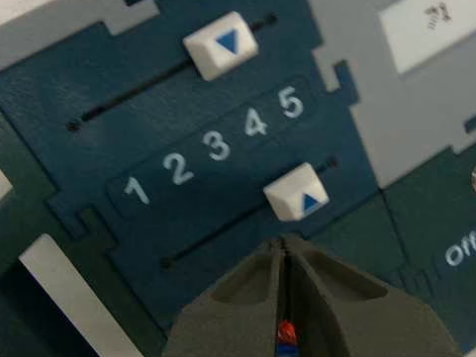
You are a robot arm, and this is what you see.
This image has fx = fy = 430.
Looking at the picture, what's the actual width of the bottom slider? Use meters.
about 0.019 m
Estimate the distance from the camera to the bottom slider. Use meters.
about 0.143 m
